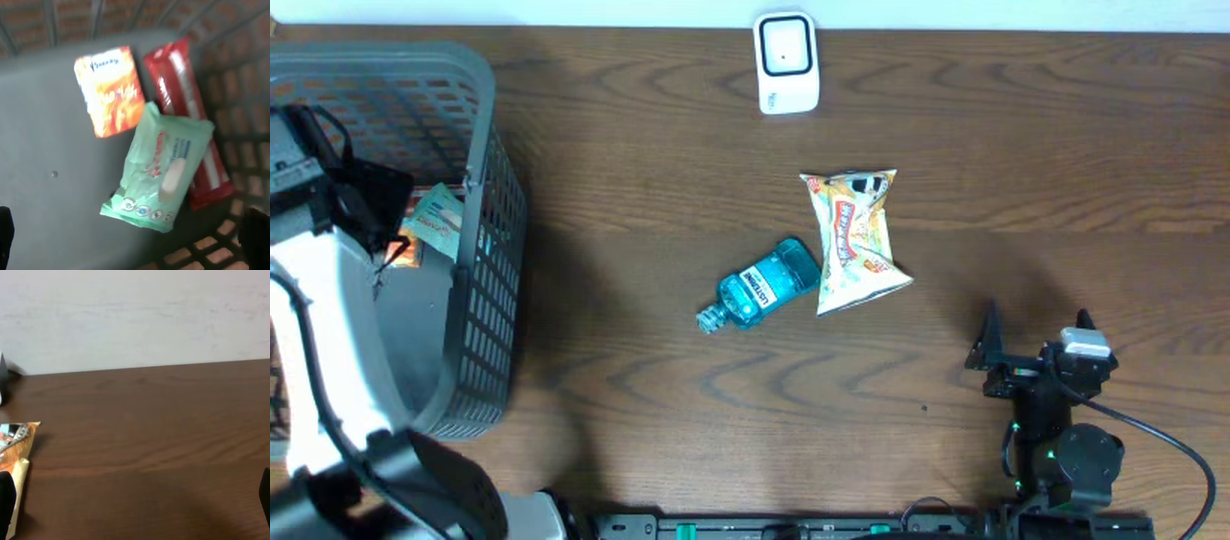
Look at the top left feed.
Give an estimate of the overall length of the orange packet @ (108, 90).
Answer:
74 mm.
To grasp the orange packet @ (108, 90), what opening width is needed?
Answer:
53 mm.
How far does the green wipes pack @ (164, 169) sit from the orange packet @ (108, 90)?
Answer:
90 mm.
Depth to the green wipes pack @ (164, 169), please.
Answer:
231 mm.
